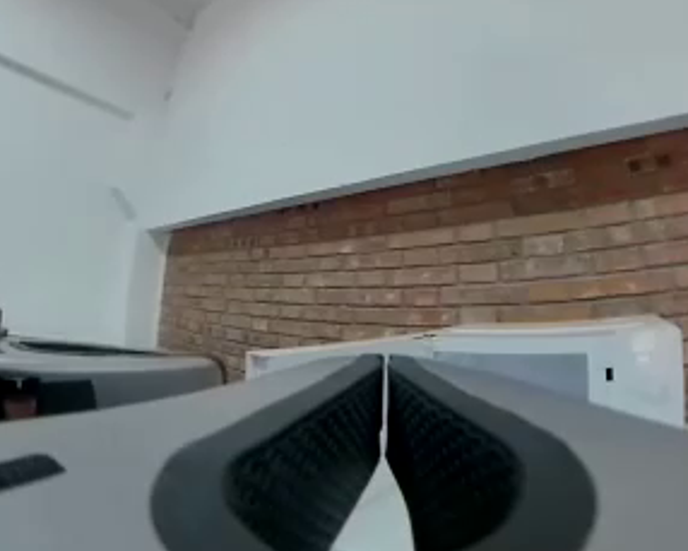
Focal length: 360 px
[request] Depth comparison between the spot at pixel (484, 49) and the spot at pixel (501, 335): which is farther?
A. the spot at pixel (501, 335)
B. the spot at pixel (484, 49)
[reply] B
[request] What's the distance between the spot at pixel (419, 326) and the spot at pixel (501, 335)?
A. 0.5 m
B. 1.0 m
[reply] A
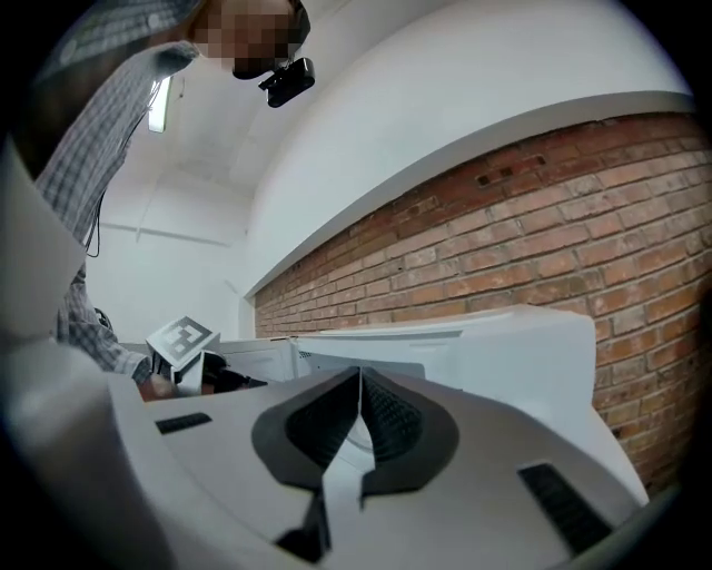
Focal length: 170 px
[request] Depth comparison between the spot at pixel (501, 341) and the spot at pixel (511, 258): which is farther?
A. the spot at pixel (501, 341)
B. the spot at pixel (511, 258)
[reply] B
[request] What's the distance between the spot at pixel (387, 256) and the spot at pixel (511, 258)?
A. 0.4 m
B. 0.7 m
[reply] A
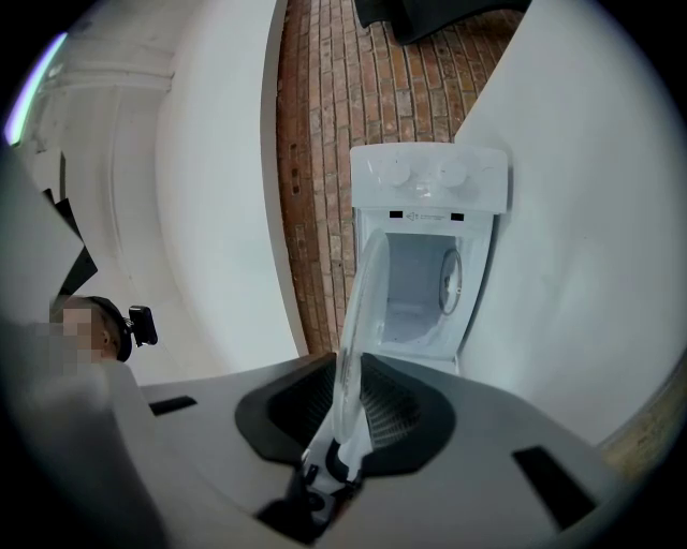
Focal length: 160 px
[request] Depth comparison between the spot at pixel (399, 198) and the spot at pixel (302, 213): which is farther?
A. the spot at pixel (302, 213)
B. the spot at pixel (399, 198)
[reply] A
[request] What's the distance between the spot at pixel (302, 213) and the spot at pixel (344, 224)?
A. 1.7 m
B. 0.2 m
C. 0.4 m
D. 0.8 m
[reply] B
